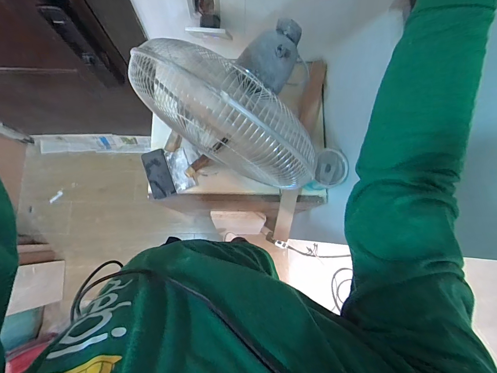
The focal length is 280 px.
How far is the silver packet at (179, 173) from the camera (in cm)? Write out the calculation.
Edges: (175, 151), (187, 189)
Real size across the line of sight ≈ 12.9 cm
Size in the image = √((187 - 175)² + (189 - 151)²) = 40 px
Depth = focal length × real size / size in the image = 280 × 12.9 / 40 = 90.3 cm
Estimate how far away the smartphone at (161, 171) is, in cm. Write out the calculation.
Edges: (151, 151), (165, 197)
Real size across the line of sight ≈ 15.8 cm
Size in the image = √((165 - 151)² + (197 - 151)²) = 48 px
Depth = focal length × real size / size in the image = 280 × 15.8 / 48 = 92.2 cm
